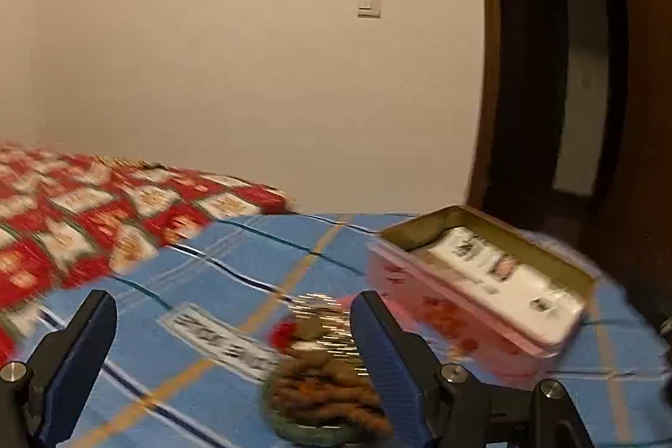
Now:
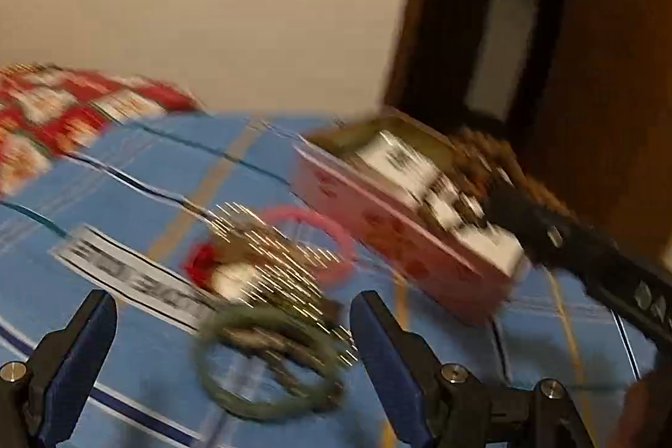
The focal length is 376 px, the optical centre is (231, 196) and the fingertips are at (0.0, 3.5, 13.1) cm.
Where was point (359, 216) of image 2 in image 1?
[419, 300]
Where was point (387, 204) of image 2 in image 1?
[443, 288]
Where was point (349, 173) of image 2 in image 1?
[411, 263]
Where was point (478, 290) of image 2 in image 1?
[525, 362]
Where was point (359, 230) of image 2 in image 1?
[418, 312]
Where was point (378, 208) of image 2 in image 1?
[434, 291]
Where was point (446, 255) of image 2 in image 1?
[492, 330]
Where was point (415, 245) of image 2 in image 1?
[468, 324]
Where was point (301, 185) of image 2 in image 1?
[372, 275]
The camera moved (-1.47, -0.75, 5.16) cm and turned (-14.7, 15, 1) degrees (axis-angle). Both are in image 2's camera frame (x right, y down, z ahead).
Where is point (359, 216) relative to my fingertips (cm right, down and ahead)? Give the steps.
Match in image 1: (419, 300)
Lens distortion: too large to triangulate
Estimated depth: about 25.9 cm
Right of the camera: about 9.2 cm
Down from the camera: about 1.5 cm
Offset = (right, down, depth) - fingertips = (9.2, 1.5, 25.9) - (0.0, 3.5, 13.1) = (9.2, -2.0, 12.8) cm
If I closed now, would that point be between the fingertips? no
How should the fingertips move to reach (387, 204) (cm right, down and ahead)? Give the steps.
Match in image 1: (443, 288)
Lens distortion: too large to triangulate
Estimated depth: about 23.8 cm
Right of the camera: about 10.5 cm
Down from the camera: about 0.6 cm
Offset = (right, down, depth) - fingertips = (10.5, 0.6, 23.8) - (0.0, 3.5, 13.1) = (10.5, -2.9, 10.7) cm
If I closed now, would that point be between the fingertips? no
